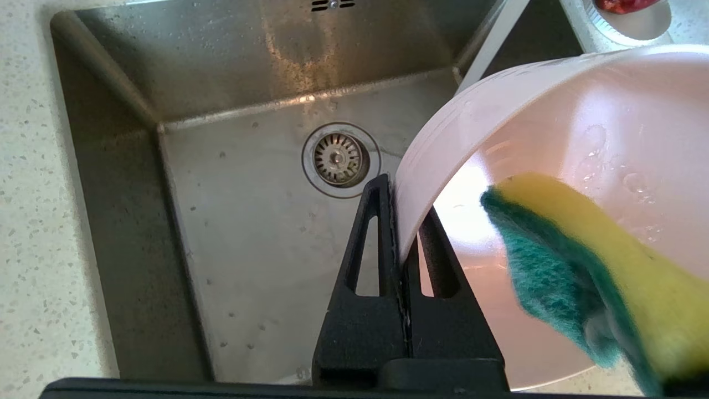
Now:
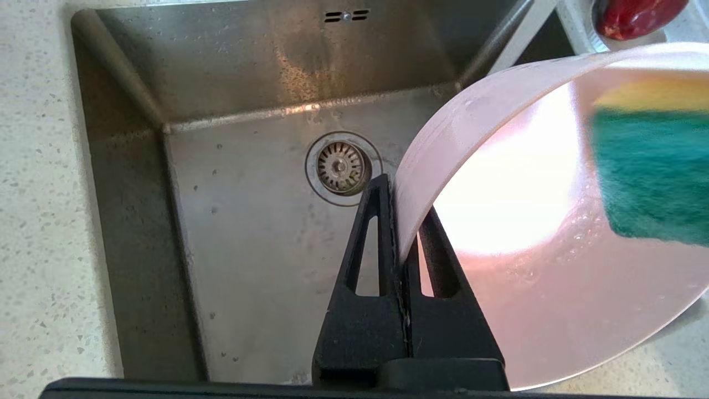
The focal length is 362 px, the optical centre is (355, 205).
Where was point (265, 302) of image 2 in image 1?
[267, 298]
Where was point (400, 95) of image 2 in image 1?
[396, 82]
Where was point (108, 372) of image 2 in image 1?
[104, 375]
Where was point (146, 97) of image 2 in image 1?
[137, 98]
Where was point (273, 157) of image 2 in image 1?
[269, 151]
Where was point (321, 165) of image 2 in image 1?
[318, 157]
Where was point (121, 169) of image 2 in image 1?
[112, 171]
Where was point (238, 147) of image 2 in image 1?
[233, 143]
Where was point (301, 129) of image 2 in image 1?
[296, 122]
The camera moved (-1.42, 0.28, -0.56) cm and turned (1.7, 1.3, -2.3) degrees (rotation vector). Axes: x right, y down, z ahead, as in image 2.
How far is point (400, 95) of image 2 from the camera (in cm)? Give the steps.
Same point in image 1: (396, 82)
Lens distortion: small
Without the rotation = (396, 82) rotated by (-1.7, -1.3, 2.3) degrees = (392, 96)
Parallax in x = 392 - 400 = -8 px, too small to triangulate
Depth by eye ~ 59.2 cm
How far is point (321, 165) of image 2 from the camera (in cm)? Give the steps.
Same point in image 1: (318, 157)
Lens distortion: small
Without the rotation = (318, 157) rotated by (-1.7, -1.3, 2.3) degrees = (312, 166)
Parallax in x = 312 - 321 = -9 px, too small to triangulate
Depth by eye ~ 53.8 cm
